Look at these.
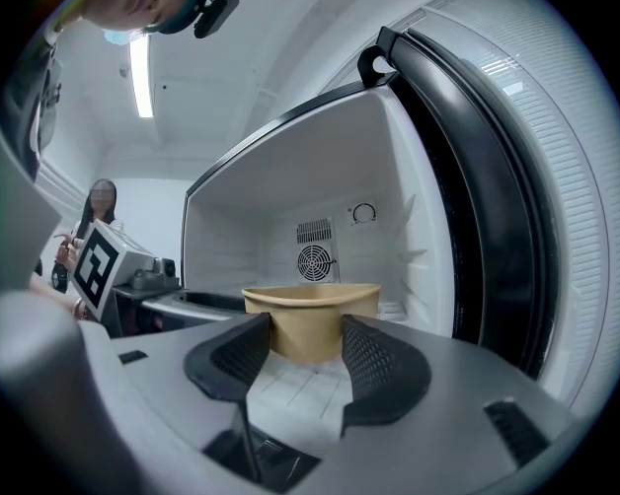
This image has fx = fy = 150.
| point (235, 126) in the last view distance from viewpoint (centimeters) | 201.8 |
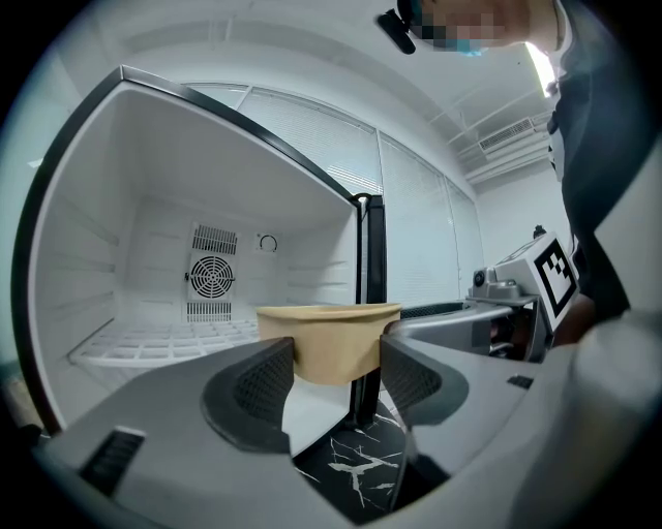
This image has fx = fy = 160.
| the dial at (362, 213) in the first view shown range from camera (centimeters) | 29.7 |
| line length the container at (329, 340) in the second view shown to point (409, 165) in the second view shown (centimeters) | 167.1 |
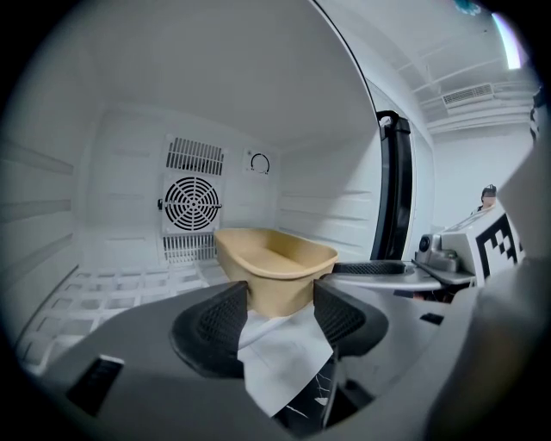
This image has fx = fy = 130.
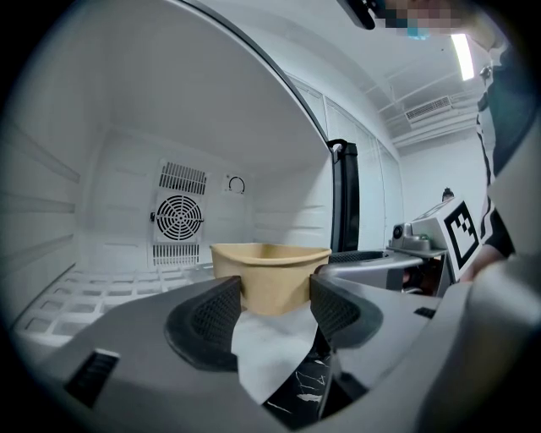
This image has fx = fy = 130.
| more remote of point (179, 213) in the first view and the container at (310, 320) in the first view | point (179, 213) in the first view |
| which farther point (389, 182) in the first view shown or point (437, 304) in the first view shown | point (389, 182) in the first view shown |
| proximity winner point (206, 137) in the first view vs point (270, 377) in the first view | point (270, 377) in the first view |
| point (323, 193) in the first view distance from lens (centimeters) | 29.4 |
